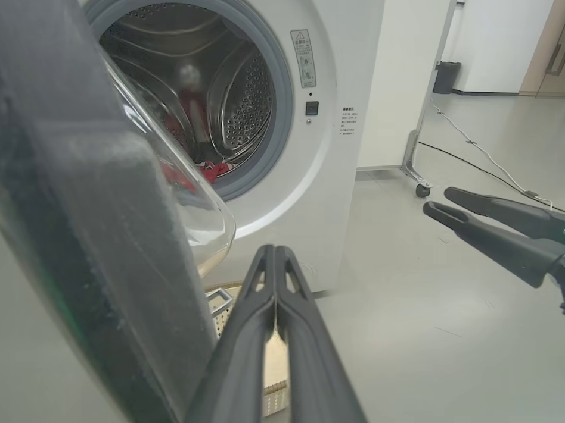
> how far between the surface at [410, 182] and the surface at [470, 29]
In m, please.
2.222 m
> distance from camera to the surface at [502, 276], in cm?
78.1 cm
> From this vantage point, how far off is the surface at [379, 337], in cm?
61.9 cm
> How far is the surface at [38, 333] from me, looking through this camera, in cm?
59.0 cm
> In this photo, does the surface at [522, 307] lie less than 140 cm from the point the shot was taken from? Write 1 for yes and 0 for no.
1
